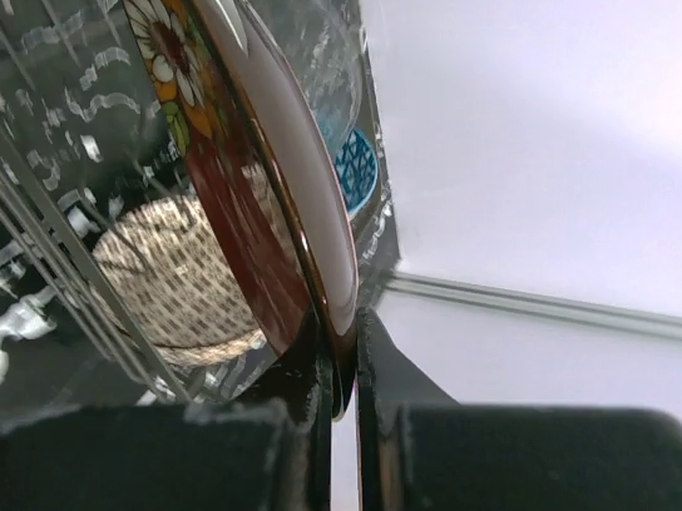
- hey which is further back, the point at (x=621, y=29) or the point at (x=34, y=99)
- the point at (x=621, y=29)
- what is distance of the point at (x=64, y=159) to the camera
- 28.7 centimetres
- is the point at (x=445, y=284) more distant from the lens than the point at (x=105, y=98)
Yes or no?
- yes
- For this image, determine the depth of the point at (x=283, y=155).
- 9.7 centimetres
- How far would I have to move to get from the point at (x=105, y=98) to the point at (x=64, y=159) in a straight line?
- 4.8 centimetres
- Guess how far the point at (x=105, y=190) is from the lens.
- 31.4 centimetres
